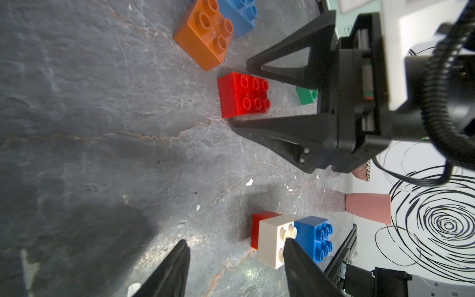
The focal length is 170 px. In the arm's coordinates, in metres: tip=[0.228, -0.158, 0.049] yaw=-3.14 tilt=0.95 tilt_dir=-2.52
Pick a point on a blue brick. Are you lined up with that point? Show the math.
Blue brick: pixel (240, 10)
Where the gripper would land, going straight down: (193, 224)
Gap right in the image ≈ 0.032 m
Gap up in the image ≈ 0.160 m
Image right, in the arm's axes = (cos(yaw), sin(yaw)) = (cos(-3.14), sin(-3.14)) = (-1.000, -0.002)
Image up, in the arm's axes = (-sin(yaw), cos(yaw)) = (0.002, -1.000)
Move = gap right · image right + gap up · image up = 0.032 · (-1.000, -0.002) + 0.160 · (0.002, -1.000) = (-0.032, -0.160) m
Target = tip + move = (0.228, -0.158) + (-0.032, -0.160) = (0.196, -0.318) m
Length of the move = √((-0.032)² + (-0.160)²) = 0.163 m
Lined up (within 0.02 m)? 0.163 ≥ 0.02, so no
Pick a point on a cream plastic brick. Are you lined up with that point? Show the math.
Cream plastic brick: pixel (277, 229)
Where the gripper would land, going straight down: (193, 224)
Gap right in the image ≈ 0.055 m
Gap up in the image ≈ -0.010 m
Image right, in the arm's axes = (cos(yaw), sin(yaw)) = (cos(-3.14), sin(-3.14)) = (-1.000, -0.002)
Image up, in the arm's axes = (-sin(yaw), cos(yaw)) = (0.002, -1.000)
Move = gap right · image right + gap up · image up = 0.055 · (-1.000, -0.002) + (-0.010) · (0.002, -1.000) = (-0.055, 0.010) m
Target = tip + move = (0.228, -0.158) + (-0.055, 0.010) = (0.173, -0.148) m
Length of the move = √((-0.055)² + 0.010²) = 0.056 m
Lined up (within 0.02 m)? 0.056 ≥ 0.02, so no
